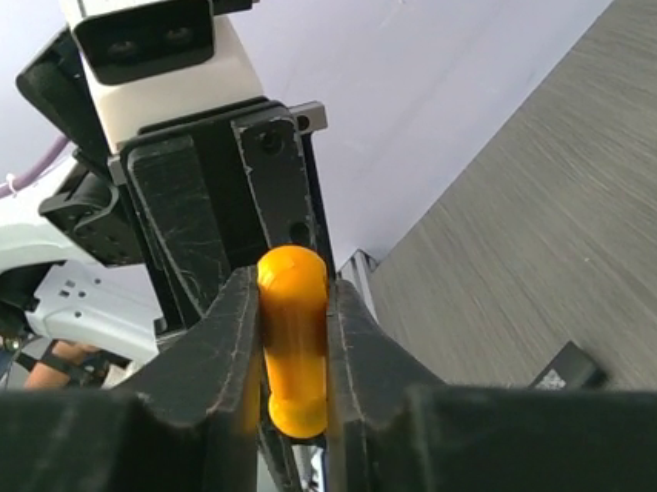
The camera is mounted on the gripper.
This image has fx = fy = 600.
The Euclidean distance from the surface at <270, 6> to the surface at <105, 120> measures 0.532 m.
The surface at <208, 51> appears at a camera distance of 0.199 m.
In this image, the depth of the surface at <105, 120> is roughly 0.206 m.
The depth of the surface at <270, 6> is 0.683 m.
Taking depth into account, the surface at <354, 317> and the surface at <208, 51> are 0.128 m apart.
Measured point to point, the surface at <616, 402> and the surface at <177, 323> are 0.225 m apart.
